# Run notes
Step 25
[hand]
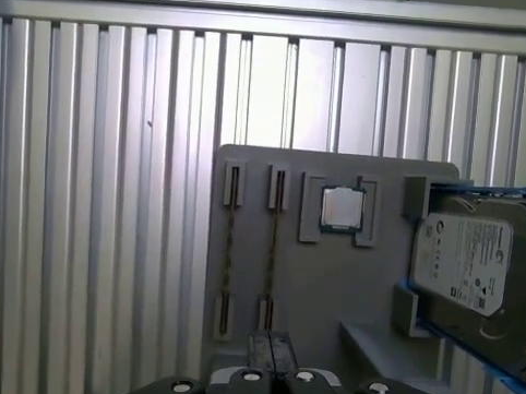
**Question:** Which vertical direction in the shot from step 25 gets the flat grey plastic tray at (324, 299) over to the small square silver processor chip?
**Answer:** Up.

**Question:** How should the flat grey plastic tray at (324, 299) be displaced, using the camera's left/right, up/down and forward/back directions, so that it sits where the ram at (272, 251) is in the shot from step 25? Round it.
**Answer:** Left by 2 inches; up by 2 inches; back by 0 inches.

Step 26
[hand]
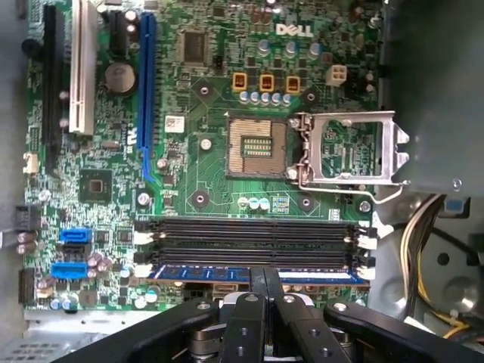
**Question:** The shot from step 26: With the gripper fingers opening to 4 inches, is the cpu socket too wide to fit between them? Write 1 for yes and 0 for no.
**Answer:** 0

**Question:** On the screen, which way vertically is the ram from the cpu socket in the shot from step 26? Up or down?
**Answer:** Down.

